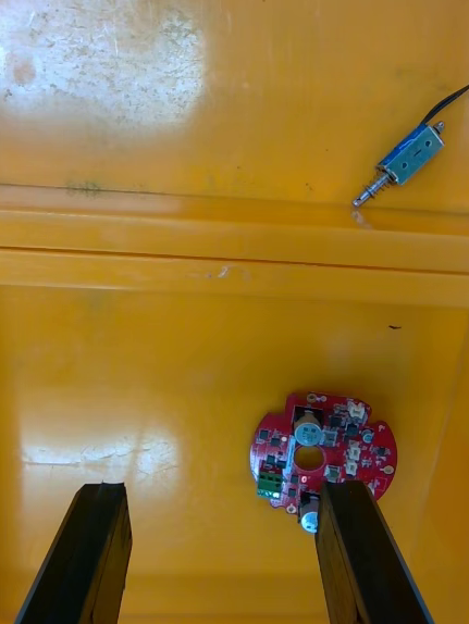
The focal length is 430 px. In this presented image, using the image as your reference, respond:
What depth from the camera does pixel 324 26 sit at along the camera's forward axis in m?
0.20

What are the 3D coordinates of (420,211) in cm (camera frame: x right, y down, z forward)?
(10.2, -5.5, 23.3)

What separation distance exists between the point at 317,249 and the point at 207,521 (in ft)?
0.71

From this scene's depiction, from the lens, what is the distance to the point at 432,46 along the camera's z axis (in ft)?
0.68

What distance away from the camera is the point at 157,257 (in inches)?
6.68

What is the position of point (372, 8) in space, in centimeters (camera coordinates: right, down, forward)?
(6.7, -14.7, 19.9)

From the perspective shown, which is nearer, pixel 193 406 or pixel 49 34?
pixel 49 34

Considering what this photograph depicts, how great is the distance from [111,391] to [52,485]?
0.08 m

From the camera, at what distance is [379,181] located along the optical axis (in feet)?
0.73

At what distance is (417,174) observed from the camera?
0.23 meters

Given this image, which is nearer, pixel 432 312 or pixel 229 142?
pixel 229 142

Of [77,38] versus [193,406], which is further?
[193,406]

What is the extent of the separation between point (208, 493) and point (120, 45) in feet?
0.88

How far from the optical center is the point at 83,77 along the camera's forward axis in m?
0.20

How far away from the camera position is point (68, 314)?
0.24 m

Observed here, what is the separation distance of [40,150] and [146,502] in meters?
0.23

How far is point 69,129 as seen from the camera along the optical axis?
0.682 feet
